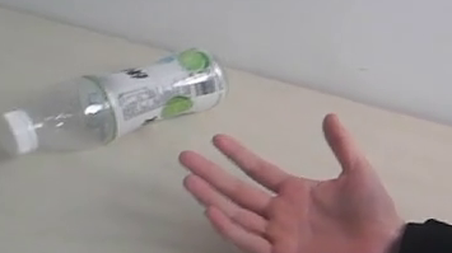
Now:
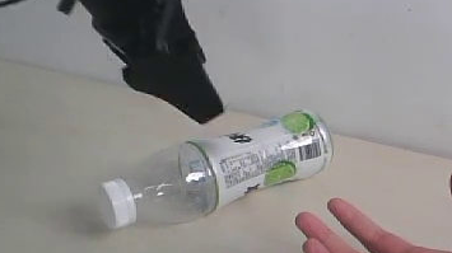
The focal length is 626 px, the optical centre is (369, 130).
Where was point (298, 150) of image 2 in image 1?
[193, 87]
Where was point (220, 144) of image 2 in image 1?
[117, 79]
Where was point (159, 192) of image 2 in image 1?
[59, 123]
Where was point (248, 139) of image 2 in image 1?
[145, 75]
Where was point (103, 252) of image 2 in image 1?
[6, 176]
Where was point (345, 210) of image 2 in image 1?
[228, 145]
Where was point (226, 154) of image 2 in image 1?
[123, 89]
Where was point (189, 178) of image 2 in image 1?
[87, 111]
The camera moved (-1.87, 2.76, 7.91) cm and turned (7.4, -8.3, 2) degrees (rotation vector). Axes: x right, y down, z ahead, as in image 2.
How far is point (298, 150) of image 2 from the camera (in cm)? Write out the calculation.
In image 1: (193, 87)
Lens distortion: small
Corrected for the turn = (193, 87) rotated by (-7.4, 8.3, -2) degrees = (288, 173)
Shift in y = 173 − 150 = 23 px
Pixels from centre = 173 − 130 = 43 px
Depth = (focal length × move down − pixels from centre × move ahead) / shift = (626 × 2.76 − 43 × 7.91) / 23 = (1727.76 − 340.13) / 23 = 1387.63 / 23 = 60.3 cm
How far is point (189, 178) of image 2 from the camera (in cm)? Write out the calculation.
In image 1: (87, 111)
Lens distortion: small
Corrected for the turn = (87, 111) rotated by (-7.4, 8.3, -2) degrees = (190, 199)
Shift in y = 199 − 178 = 21 px
Pixels from centre = 199 − 130 = 69 px
Depth = (focal length × move down − pixels from centre × move ahead) / shift = (626 × 2.76 − 69 × 7.91) / 21 = (1727.76 − 545.79) / 21 = 1181.97 / 21 = 56.3 cm
